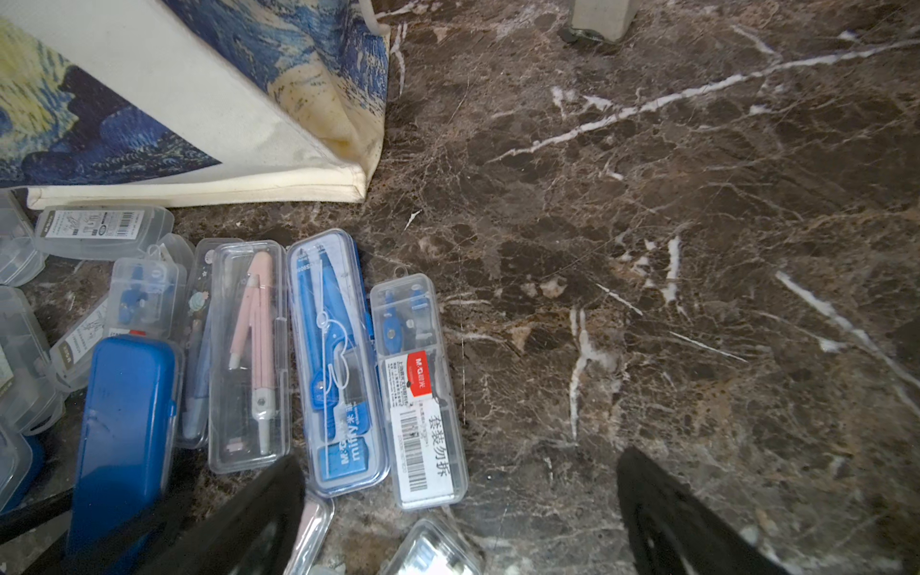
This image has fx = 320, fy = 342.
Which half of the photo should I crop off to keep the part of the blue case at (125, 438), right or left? Right
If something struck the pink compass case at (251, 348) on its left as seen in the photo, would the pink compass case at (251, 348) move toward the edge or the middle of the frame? The middle
